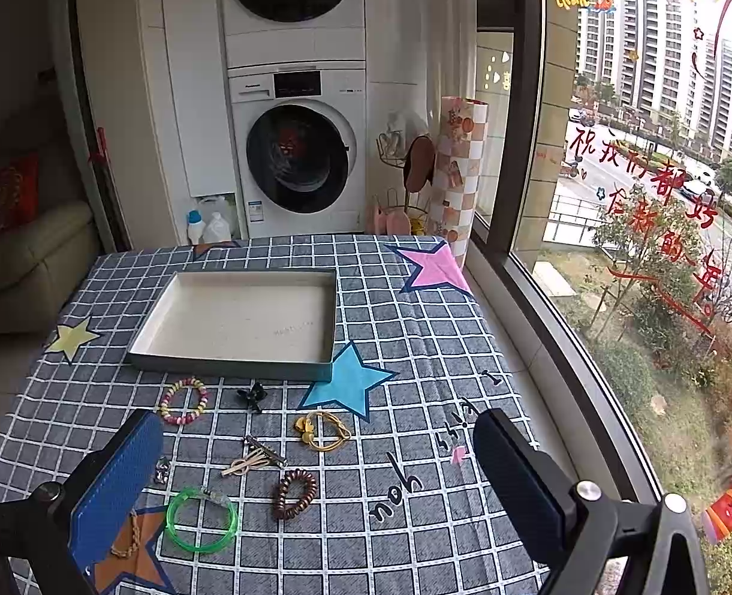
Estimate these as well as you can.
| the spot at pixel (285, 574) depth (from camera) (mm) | 269 |
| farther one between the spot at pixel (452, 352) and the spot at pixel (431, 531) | spot at pixel (452, 352) |
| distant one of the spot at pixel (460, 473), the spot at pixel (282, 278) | spot at pixel (282, 278) |
